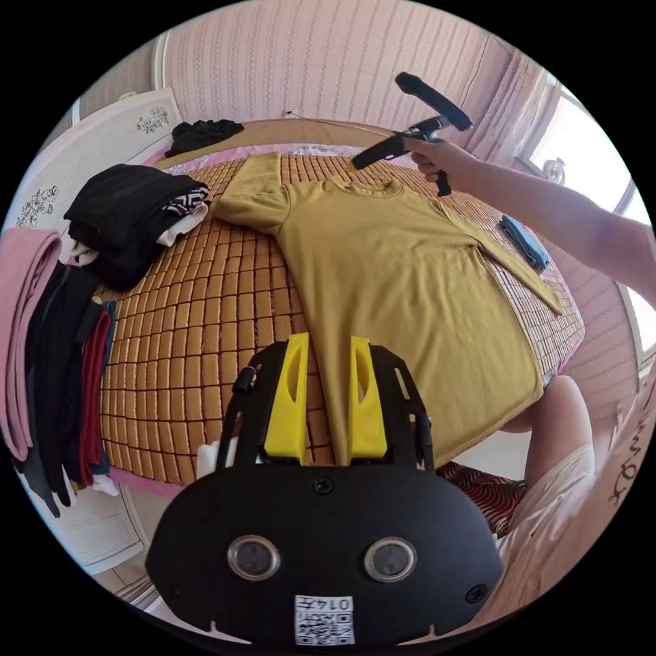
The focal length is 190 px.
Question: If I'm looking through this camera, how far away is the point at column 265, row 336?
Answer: roughly 0.221 m

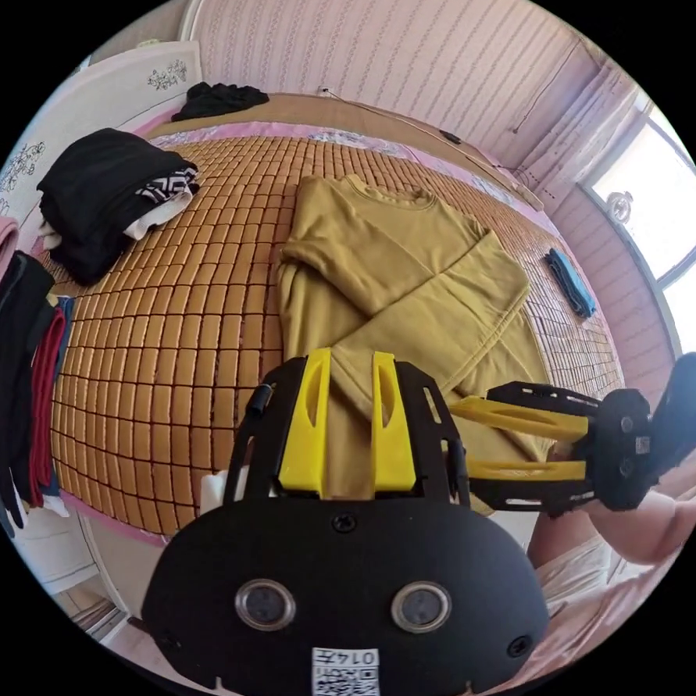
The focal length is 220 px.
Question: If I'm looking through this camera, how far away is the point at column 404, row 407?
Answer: roughly 0.084 m

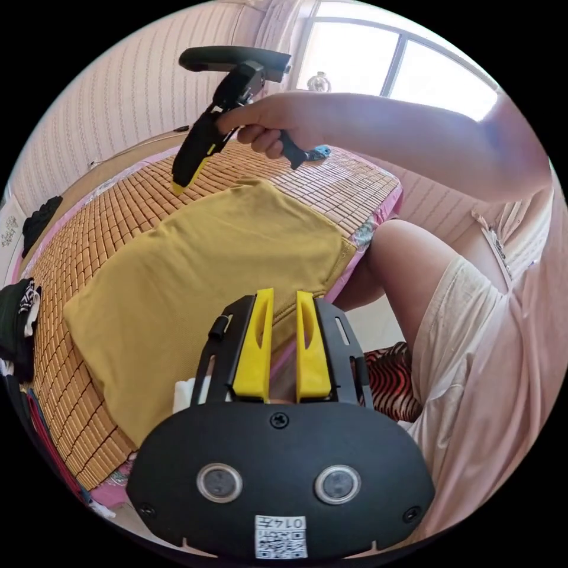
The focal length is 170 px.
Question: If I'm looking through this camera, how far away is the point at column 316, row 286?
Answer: roughly 0.232 m

